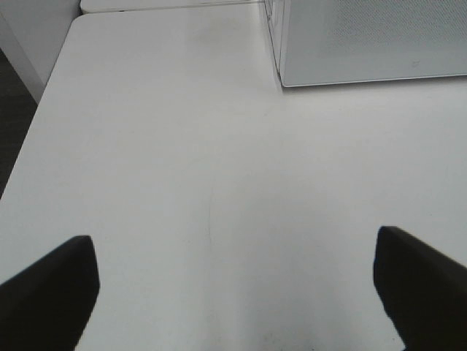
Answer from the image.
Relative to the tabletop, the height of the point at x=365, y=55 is 56 mm.
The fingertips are 248 mm off the tabletop.
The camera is 362 mm above the tabletop.
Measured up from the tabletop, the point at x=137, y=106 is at 0 mm.
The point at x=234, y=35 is 0 mm above the tabletop.
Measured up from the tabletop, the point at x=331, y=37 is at 89 mm.
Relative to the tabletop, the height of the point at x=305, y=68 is 41 mm.
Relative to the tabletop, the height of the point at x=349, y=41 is 81 mm.
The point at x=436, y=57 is 44 mm above the tabletop.
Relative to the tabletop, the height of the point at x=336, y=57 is 56 mm.
